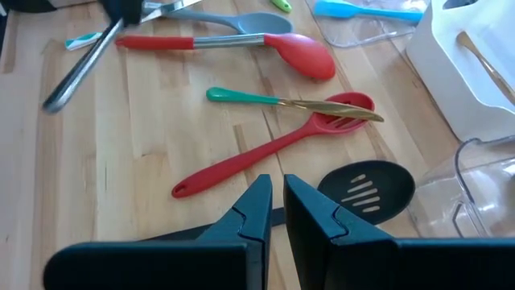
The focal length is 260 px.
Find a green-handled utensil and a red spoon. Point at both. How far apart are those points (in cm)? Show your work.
Green-handled utensil: pixel (281, 101), depth: about 34.7 cm
Red spoon: pixel (233, 44), depth: about 36.0 cm
Offset across the image: about 10.3 cm
Depth offset = 36.0 - 34.7 = 1.3 cm
Total distance = sqrt(offset across the image^2 + depth offset^2) = sqrt(10.3^2 + 1.3^2) = 10.4 cm
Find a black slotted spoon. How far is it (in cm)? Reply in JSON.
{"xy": [366, 189], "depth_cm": 29.9}
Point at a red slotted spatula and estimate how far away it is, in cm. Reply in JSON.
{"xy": [273, 145], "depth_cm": 31.9}
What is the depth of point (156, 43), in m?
0.381
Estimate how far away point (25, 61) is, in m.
0.392
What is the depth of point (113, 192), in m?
0.309
